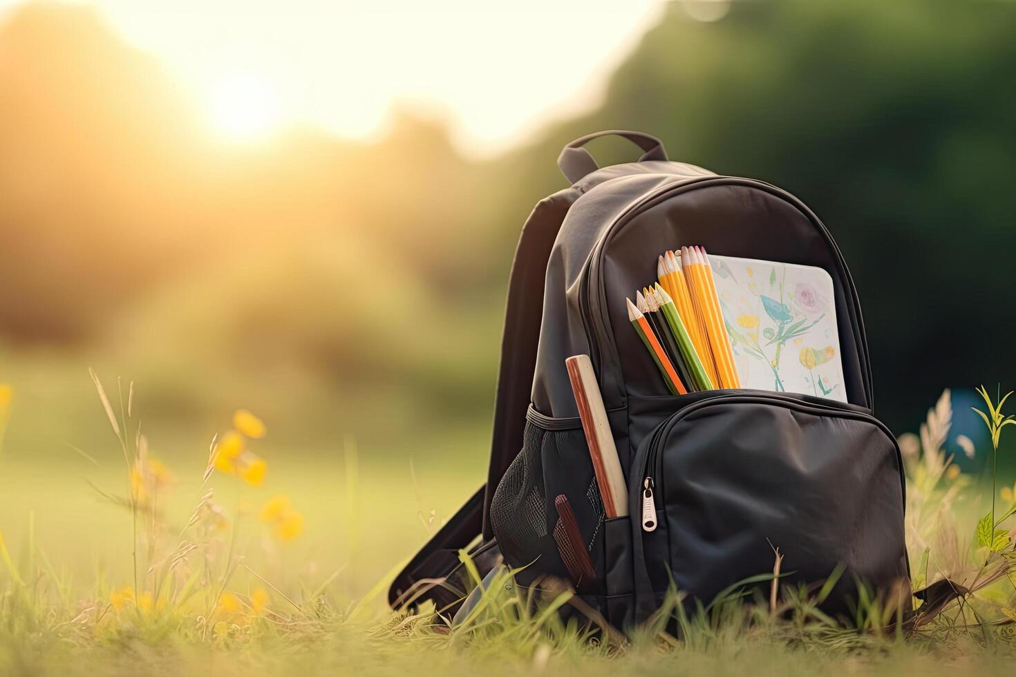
How far is the notebook with floral drawing from where the picture was taken?
A) 302.6 centimeters B) 117.9 centimeters C) 188.8 centimeters D) 484.8 centimeters
Answer: B
